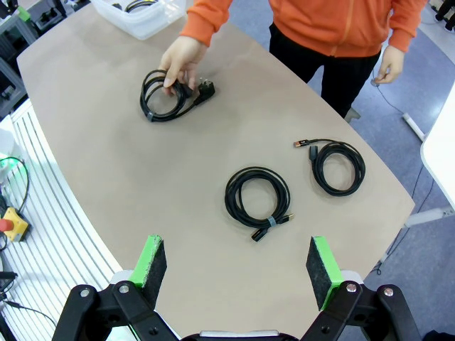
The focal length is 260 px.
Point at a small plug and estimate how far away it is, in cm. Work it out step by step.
Position in the image: (206, 88)
Edges: (195, 98), (213, 84)
Span in the image = √((213 - 195)² + (98 - 84)²) = 23 px
Actual span ≈ 5.2 cm
Distance from the camera = focal length × actual span / span in the image = 260 × 5.2 / 23 = 58.8 cm
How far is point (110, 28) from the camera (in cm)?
64.7
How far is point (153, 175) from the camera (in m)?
0.523
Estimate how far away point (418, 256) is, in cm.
135.5
